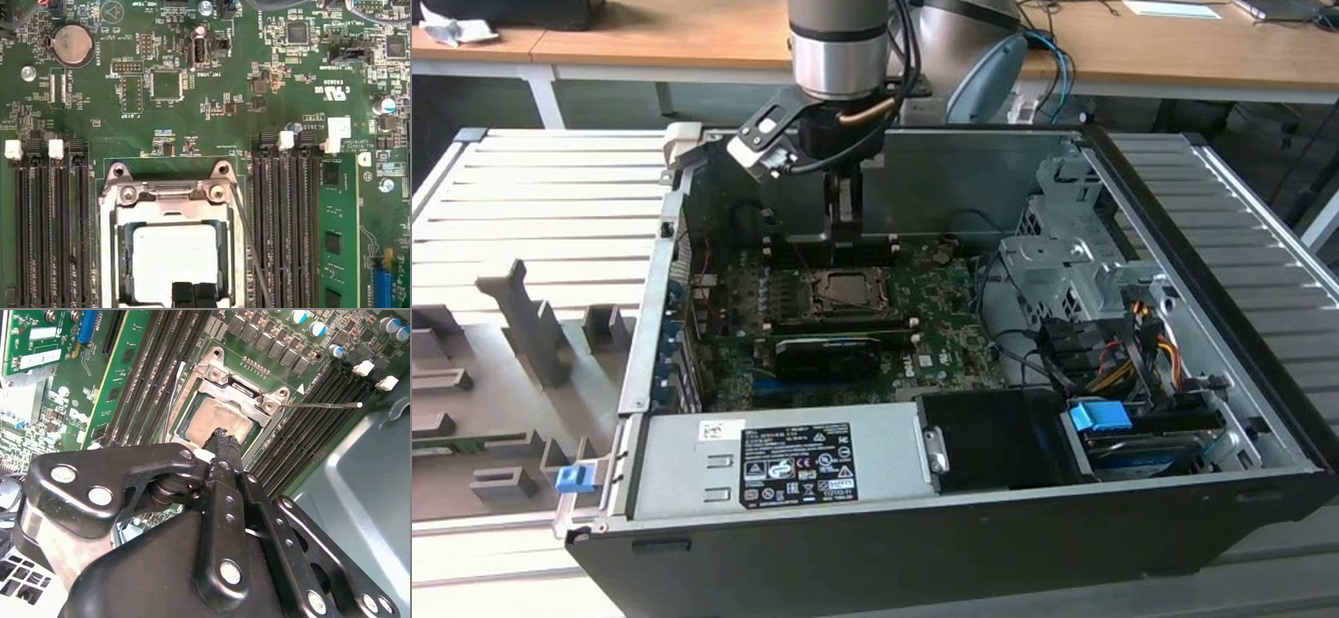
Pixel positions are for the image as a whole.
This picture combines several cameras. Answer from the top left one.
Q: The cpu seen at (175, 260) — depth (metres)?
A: 0.204 m
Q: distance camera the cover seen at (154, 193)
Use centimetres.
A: 20.5 cm
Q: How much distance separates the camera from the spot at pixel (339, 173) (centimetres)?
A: 20.2 cm
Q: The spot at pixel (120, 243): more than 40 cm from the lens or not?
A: Nope
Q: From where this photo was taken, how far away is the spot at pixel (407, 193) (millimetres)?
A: 234 mm
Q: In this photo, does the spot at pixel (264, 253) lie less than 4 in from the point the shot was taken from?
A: Nope
